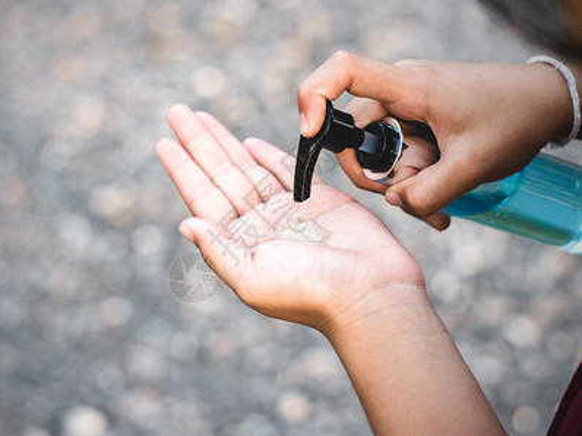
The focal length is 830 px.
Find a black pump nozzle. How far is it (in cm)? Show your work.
Position in the image: (344, 136)
Endpoints: (297, 161), (399, 132)
Apparent size = √((399 - 297)² + (161 - 132)²) = 106 px
True size ≈ 5.2 cm
Distance from the camera = focal length × true size / apparent size = 830 × 5.2 / 106 = 40.7 cm
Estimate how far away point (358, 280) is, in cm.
41.5
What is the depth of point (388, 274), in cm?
42.2
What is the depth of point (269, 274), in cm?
41.4
